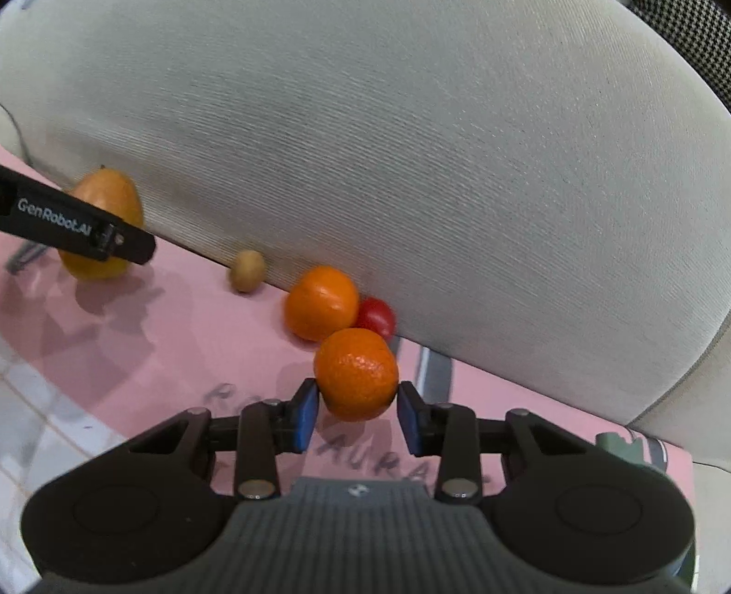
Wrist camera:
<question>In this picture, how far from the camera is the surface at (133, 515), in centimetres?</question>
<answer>3.9 cm</answer>
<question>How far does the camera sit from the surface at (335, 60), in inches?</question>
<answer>6.0 in</answer>
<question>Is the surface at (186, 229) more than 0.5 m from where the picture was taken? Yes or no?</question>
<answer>no</answer>
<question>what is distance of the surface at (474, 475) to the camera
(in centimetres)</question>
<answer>6.2 cm</answer>
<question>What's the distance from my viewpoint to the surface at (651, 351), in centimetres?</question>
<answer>19.6 cm</answer>
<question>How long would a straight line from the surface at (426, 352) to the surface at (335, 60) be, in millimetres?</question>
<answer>189 mm</answer>
